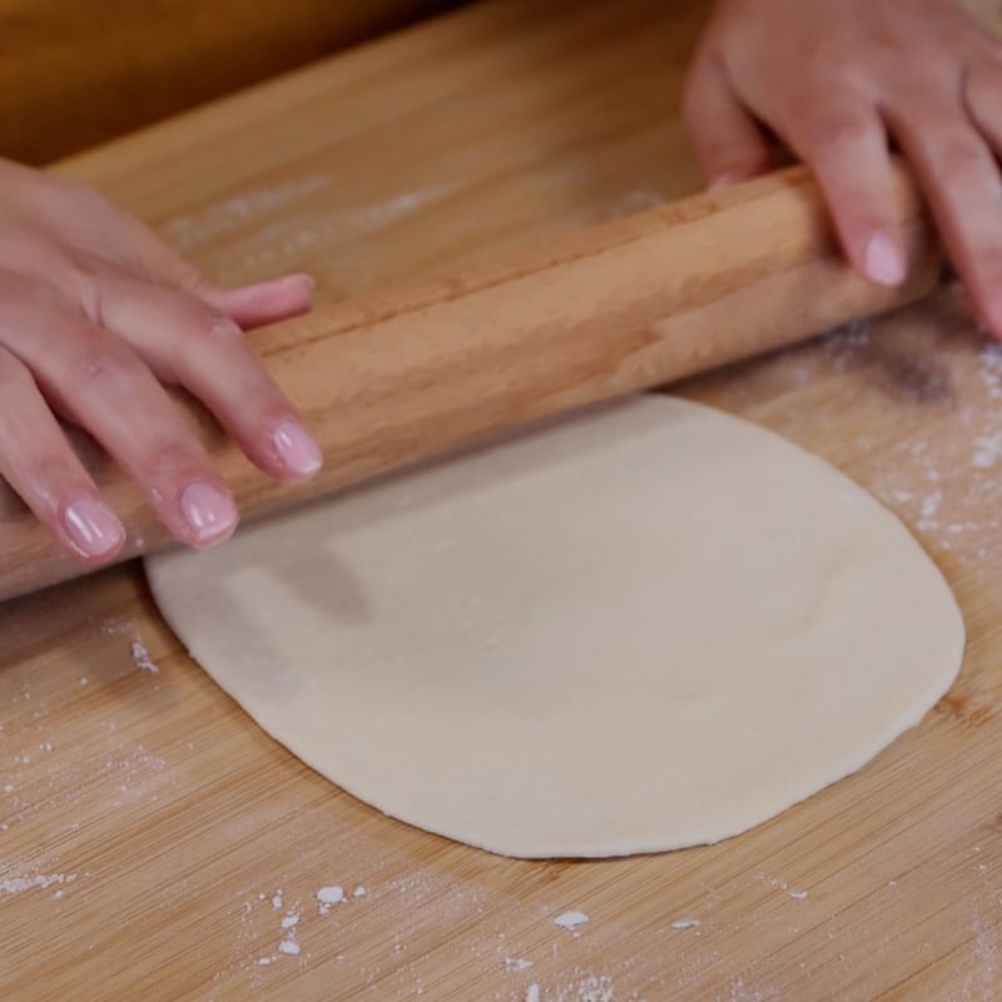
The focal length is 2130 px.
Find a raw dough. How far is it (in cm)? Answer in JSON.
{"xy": [580, 635], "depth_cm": 53.1}
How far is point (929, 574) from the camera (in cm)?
54.5
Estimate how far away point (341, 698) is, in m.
0.522
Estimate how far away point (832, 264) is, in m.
0.590
